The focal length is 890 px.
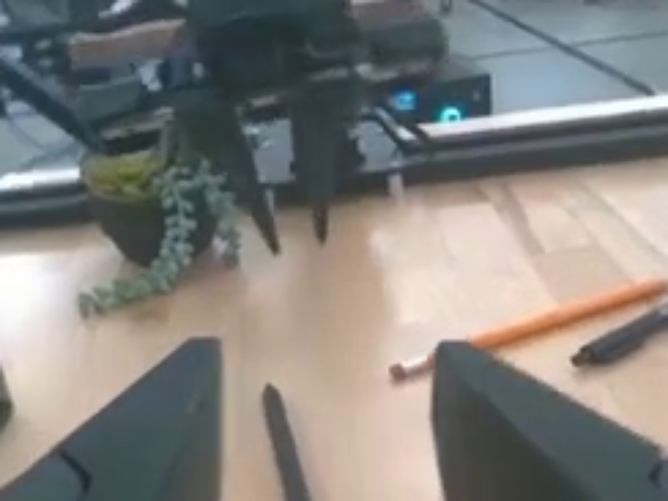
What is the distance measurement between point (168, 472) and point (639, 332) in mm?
444

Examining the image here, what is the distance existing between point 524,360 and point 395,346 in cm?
7.0

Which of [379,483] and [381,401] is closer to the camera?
[379,483]

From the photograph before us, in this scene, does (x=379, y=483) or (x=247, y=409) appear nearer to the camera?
(x=379, y=483)

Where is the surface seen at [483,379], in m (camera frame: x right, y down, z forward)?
(0.015, 0.013, 0.095)

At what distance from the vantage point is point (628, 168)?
2.443 feet

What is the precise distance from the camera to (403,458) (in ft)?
1.330

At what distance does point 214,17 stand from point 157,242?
25.2 centimetres

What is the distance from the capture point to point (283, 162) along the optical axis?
0.709 metres

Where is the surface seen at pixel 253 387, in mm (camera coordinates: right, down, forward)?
(-44, 73, 474)

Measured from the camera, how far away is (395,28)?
460mm

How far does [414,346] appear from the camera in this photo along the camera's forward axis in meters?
0.501

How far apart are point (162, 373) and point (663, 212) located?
23.90 inches

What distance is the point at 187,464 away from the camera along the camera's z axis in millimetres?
79

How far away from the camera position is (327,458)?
410 millimetres

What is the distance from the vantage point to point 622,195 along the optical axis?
69.1 cm

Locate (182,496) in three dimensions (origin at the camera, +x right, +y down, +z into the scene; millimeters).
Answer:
(-13, 22, 77)

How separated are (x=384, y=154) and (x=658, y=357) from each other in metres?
0.349

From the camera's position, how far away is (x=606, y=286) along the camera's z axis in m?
0.548
